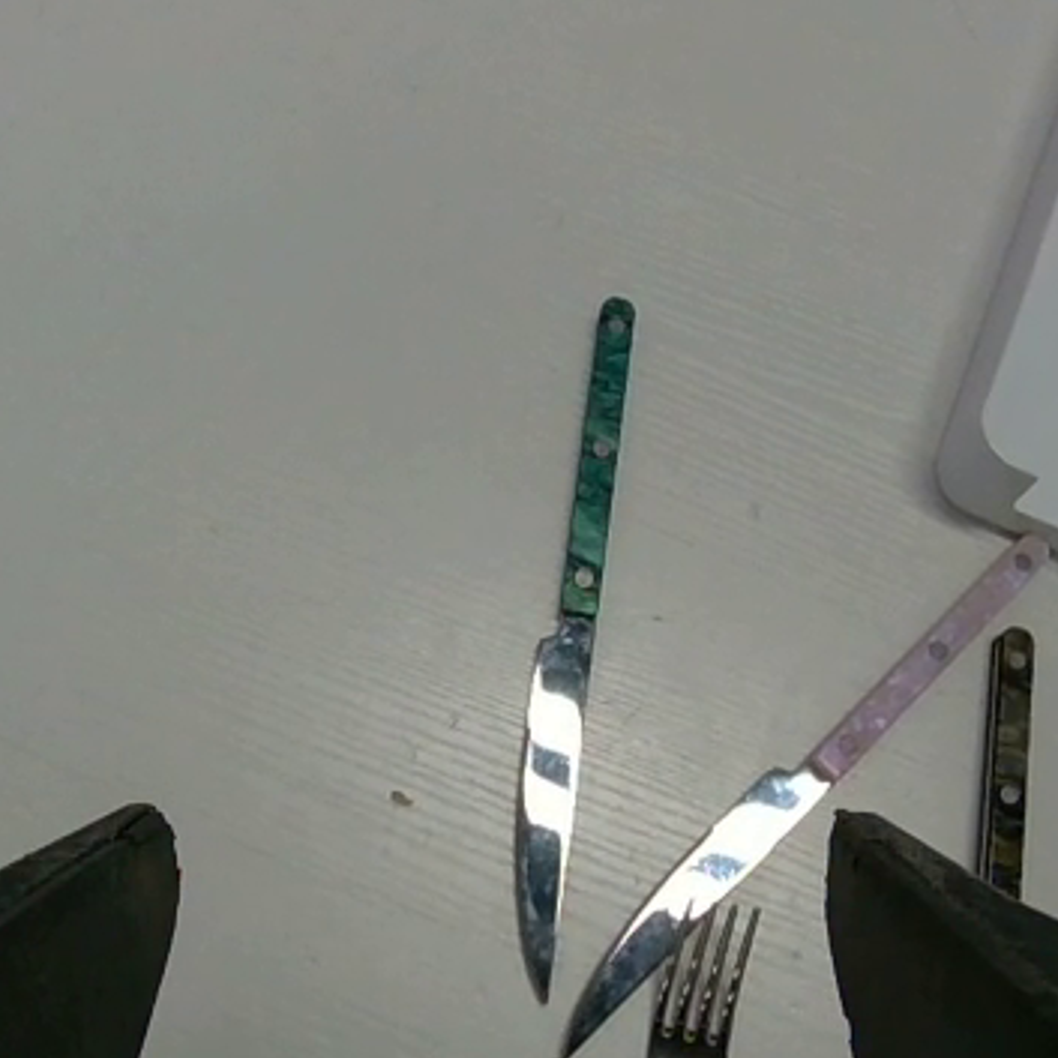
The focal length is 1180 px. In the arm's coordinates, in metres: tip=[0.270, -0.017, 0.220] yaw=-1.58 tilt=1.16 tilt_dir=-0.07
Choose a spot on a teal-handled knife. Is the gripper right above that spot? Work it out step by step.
Teal-handled knife: at (564, 660)
Where the gripper would land: (424, 951)
Offset right in the picture ≈ 0.041 m
Offset up in the picture ≈ 0.090 m
Picture right, in the arm's axes = (cos(yaw), sin(yaw)) = (cos(-1.58), sin(-1.58)) = (-0.009, -1.000)
Picture up, in the arm's axes = (-sin(yaw), cos(yaw)) = (1.000, -0.009)
Move = offset right × picture right + offset up × picture up = 0.041 × (-0.009, -1.000) + 0.090 × (1.000, -0.009) = (0.090, -0.042) m
New position = tip + move = (0.270, -0.017) + (0.090, -0.042) = (0.360, -0.059) m
Distance to move = √(0.090² + (-0.042)²) = 0.099 m
Lined up (within 0.02 m)? 0.099 ≥ 0.02, so no
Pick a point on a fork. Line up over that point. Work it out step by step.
Fork: at (690, 1035)
Where the gripper would land: (424, 951)
Offset right in the picture ≈ 0.080 m
Offset up in the picture ≈ -0.024 m
Picture right, in the arm's axes = (cos(yaw), sin(yaw)) = (cos(-1.58), sin(-1.58)) = (-0.009, -1.000)
Picture up, in the arm's axes = (-sin(yaw), cos(yaw)) = (1.000, -0.009)
Move = offset right × picture right + offset up × picture up = 0.080 × (-0.009, -1.000) + (-0.024) × (1.000, -0.009) = (-0.025, -0.080) m
New position = tip + move = (0.270, -0.017) + (-0.025, -0.080) = (0.245, -0.097) m
Distance to move = √((-0.025)² + (-0.080)²) = 0.084 m
Already lined up (within 0.02 m)? 0.084 ≥ 0.02, so no
